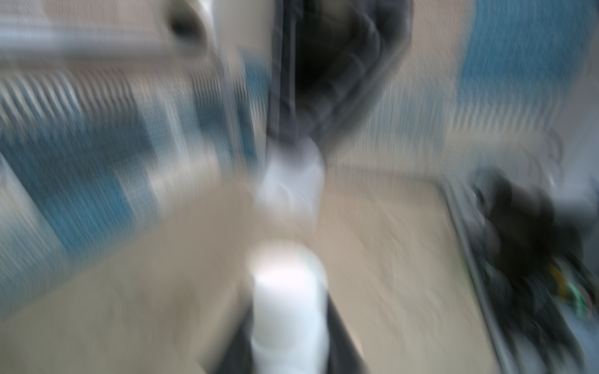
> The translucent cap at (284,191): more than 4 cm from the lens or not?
yes
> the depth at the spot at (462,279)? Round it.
It's about 35 cm away.
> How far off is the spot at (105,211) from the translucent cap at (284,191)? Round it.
Estimated: 62 cm.
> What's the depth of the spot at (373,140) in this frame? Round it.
63 cm from the camera.
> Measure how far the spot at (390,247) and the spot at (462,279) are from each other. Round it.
Around 11 cm.
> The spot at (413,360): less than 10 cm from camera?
no
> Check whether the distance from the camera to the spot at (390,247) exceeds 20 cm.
yes
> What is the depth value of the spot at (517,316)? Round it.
It's about 29 cm away.
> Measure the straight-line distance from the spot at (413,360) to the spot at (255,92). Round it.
About 75 cm, straight-line.
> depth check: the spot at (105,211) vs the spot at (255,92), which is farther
The more distant is the spot at (255,92).
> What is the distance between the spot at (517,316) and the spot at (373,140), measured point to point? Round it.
Straight line: 45 cm.
